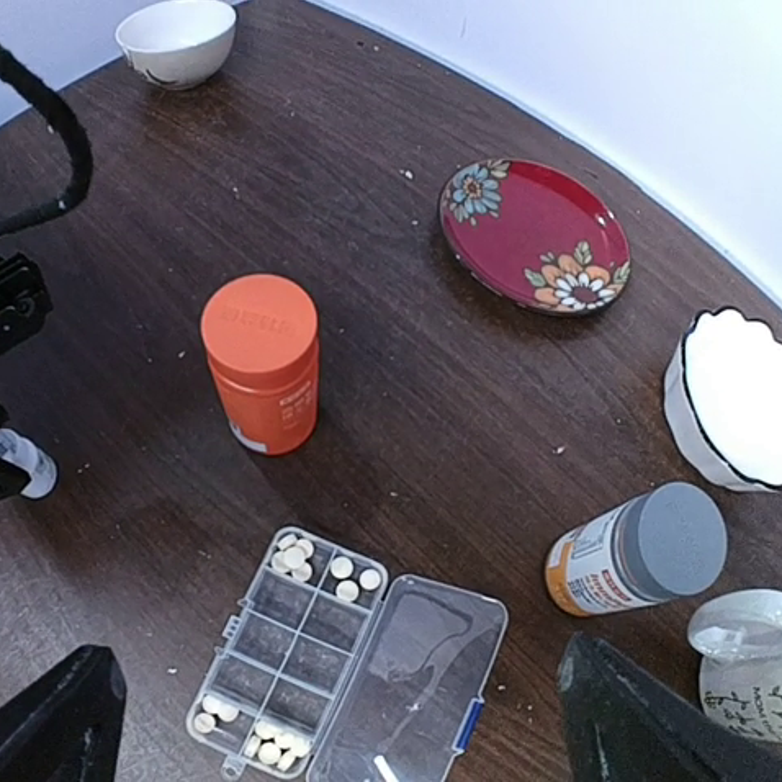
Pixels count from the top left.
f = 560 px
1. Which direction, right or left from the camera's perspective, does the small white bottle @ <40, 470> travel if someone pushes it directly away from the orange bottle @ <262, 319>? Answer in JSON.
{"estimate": "left"}
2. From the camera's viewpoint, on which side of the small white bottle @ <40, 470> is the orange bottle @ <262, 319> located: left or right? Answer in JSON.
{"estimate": "right"}
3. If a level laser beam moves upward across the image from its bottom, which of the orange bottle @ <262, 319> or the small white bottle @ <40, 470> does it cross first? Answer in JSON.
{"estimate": "the small white bottle"}
